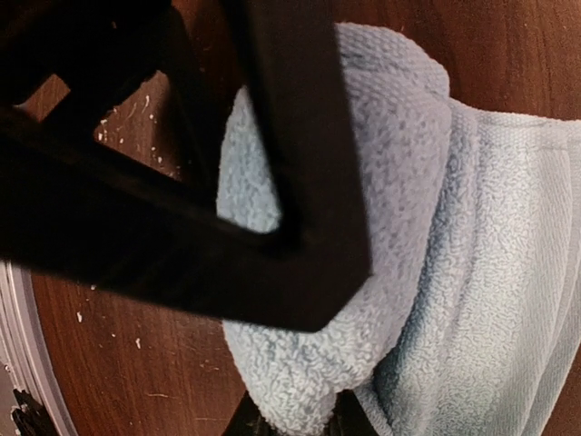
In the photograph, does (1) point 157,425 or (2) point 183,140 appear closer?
(2) point 183,140

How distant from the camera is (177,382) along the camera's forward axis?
13.2cm

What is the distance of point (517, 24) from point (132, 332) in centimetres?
21.9

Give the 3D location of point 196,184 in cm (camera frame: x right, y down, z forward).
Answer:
(-3.9, -1.2, 11.7)

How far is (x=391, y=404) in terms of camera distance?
0.091 m

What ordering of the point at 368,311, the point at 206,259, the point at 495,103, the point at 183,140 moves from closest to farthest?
1. the point at 206,259
2. the point at 368,311
3. the point at 495,103
4. the point at 183,140

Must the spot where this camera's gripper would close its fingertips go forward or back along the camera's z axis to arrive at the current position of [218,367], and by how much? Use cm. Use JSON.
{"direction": "forward", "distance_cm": 3.1}

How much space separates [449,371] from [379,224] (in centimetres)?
6.7

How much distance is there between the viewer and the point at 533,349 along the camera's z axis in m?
0.075

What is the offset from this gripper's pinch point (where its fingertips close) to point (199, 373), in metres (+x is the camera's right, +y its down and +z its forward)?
(-0.047, 0.019, 0.035)

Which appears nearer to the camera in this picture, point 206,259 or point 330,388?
point 206,259

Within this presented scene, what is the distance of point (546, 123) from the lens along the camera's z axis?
2.96 inches

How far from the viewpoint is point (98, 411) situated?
0.162m

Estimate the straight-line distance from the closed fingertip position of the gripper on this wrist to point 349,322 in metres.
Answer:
0.047

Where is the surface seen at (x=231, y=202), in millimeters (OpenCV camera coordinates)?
(-15, -3, 72)

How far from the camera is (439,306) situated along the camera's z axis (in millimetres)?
84

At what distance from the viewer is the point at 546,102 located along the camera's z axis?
7.7 centimetres

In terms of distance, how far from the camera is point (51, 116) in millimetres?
71

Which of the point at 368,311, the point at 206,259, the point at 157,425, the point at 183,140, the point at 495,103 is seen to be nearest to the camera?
the point at 206,259

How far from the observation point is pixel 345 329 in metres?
0.060

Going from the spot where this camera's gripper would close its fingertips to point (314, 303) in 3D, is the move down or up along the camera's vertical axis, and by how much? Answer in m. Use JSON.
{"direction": "up", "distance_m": 0.041}

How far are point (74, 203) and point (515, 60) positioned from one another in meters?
0.124

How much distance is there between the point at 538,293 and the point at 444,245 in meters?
0.039

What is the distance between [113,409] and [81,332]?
0.192 ft

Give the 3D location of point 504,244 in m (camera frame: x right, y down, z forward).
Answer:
(0.064, 0.009, 0.080)

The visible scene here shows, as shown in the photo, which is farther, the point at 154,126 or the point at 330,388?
the point at 154,126

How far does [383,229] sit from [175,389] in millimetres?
137
